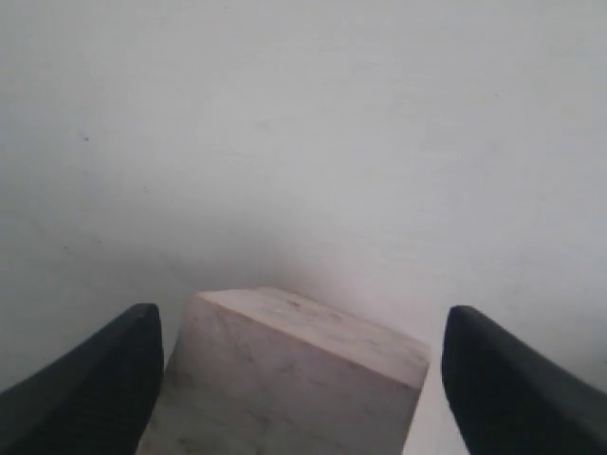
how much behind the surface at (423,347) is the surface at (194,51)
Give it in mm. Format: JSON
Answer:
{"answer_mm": 49}
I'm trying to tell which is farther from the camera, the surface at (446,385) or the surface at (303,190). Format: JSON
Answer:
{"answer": "surface at (303,190)"}
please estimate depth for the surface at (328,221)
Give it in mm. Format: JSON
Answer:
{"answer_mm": 167}
